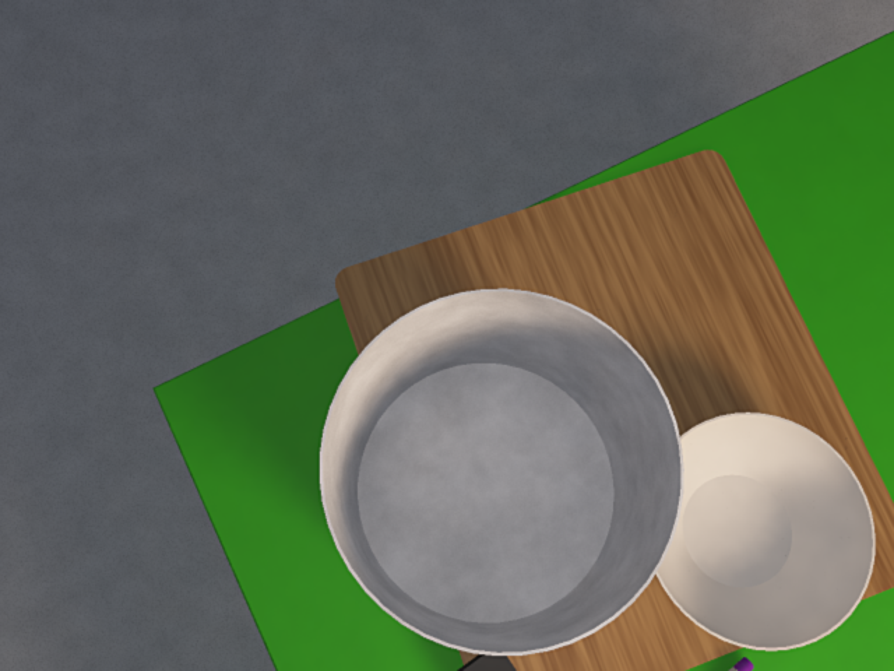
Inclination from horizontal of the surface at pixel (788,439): 53°
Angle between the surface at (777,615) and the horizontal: 46°
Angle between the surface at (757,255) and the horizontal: 0°
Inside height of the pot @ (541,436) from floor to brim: 16.9 centimeters
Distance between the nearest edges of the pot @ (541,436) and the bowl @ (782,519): 1.0 centimeters
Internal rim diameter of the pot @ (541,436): 22.6 centimeters
